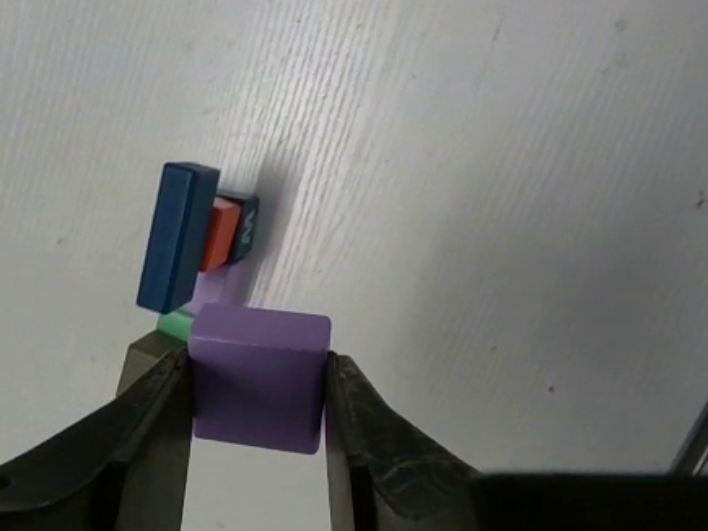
range to point x=106, y=69 ... 0.33 meters
camera range to point x=274, y=150 ... 0.33 meters
point x=54, y=49 to point x=101, y=193 dist ... 0.08 meters
camera-to-point x=54, y=49 distance ... 0.33 meters
